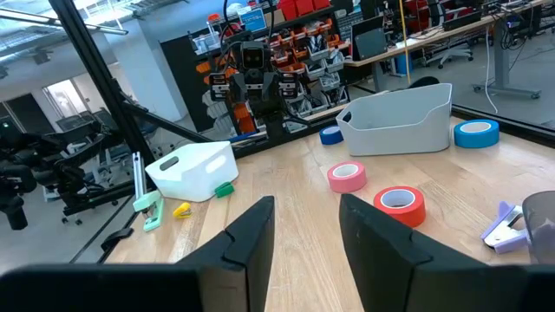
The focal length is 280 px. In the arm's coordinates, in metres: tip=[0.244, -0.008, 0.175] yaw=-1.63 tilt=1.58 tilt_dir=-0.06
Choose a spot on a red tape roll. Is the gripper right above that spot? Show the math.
Red tape roll: at (400, 200)
Going straight down, the gripper lands: below the image
Error right in the image ≈ 0.097 m
Error up in the image ≈ 0.219 m
Image right, in the arm's axes = (cos(yaw), sin(yaw)) = (cos(-1.63), sin(-1.63)) = (-0.059, -0.998)
Image up, in the arm's axes = (-sin(yaw), cos(yaw)) = (0.998, -0.059)
Move = error right × image right + error up × image up = 0.097 × (-0.059, -0.998) + 0.219 × (0.998, -0.059) = (0.213, -0.110) m
New position = tip + move = (0.244, -0.008) + (0.213, -0.110) = (0.457, -0.118) m
Distance to move = √(0.213² + (-0.110)²) = 0.240 m
Lined up (within 0.02 m)? 0.240 ≥ 0.02, so no
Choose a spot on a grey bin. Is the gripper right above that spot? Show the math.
Grey bin: at (408, 126)
Going straight down, the gripper lands: below the image
Error right in the image ≈ 0.175 m
Error up in the image ≈ 0.362 m
Image right, in the arm's axes = (cos(yaw), sin(yaw)) = (cos(-1.63), sin(-1.63)) = (-0.059, -0.998)
Image up, in the arm's axes = (-sin(yaw), cos(yaw)) = (0.998, -0.059)
Move = error right × image right + error up × image up = 0.175 × (-0.059, -0.998) + 0.362 × (0.998, -0.059) = (0.351, -0.196) m
New position = tip + move = (0.244, -0.008) + (0.351, -0.196) = (0.595, -0.204) m
Distance to move = √(0.351² + (-0.196)²) = 0.402 m
Lined up (within 0.02 m)? 0.402 ≥ 0.02, so no
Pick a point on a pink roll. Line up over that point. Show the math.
Pink roll: at (348, 172)
Going straight down, the gripper lands: below the image
Error right in the image ≈ 0.057 m
Error up in the image ≈ 0.345 m
Image right, in the arm's axes = (cos(yaw), sin(yaw)) = (cos(-1.63), sin(-1.63)) = (-0.059, -0.998)
Image up, in the arm's axes = (-sin(yaw), cos(yaw)) = (0.998, -0.059)
Move = error right × image right + error up × image up = 0.057 × (-0.059, -0.998) + 0.345 × (0.998, -0.059) = (0.341, -0.077) m
New position = tip + move = (0.244, -0.008) + (0.341, -0.077) = (0.585, -0.085) m
Distance to move = √(0.341² + (-0.077)²) = 0.350 m
Lined up already (within 0.02 m)? 0.350 ≥ 0.02, so no
